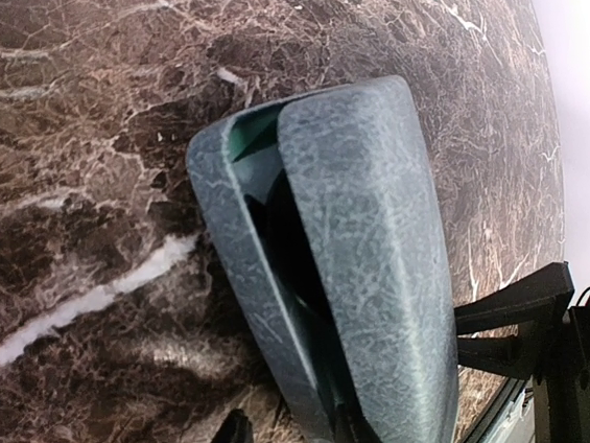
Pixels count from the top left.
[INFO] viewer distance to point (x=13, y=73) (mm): 63
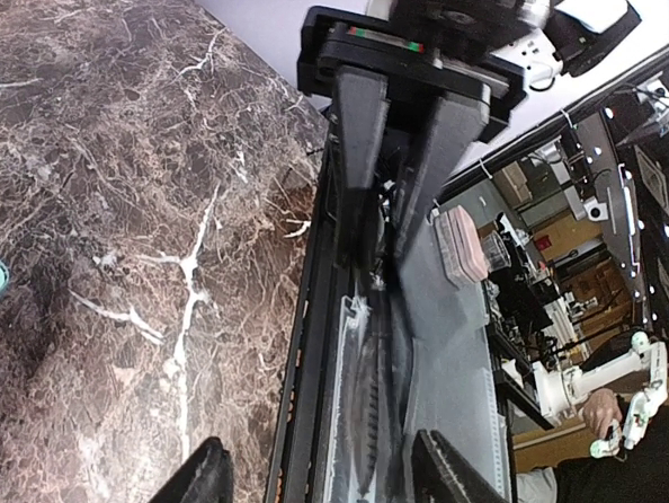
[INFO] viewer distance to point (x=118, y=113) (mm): 290
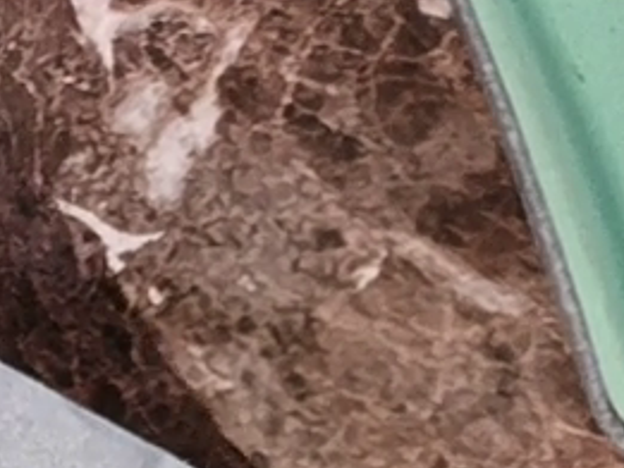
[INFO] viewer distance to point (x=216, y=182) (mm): 107
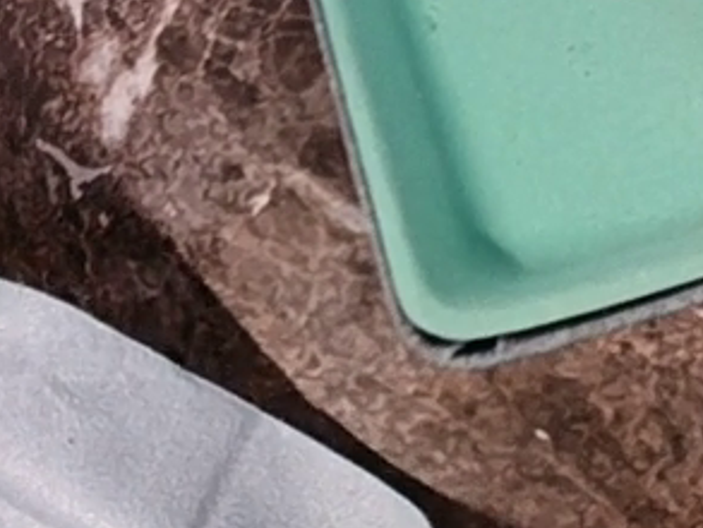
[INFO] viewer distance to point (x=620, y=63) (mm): 98
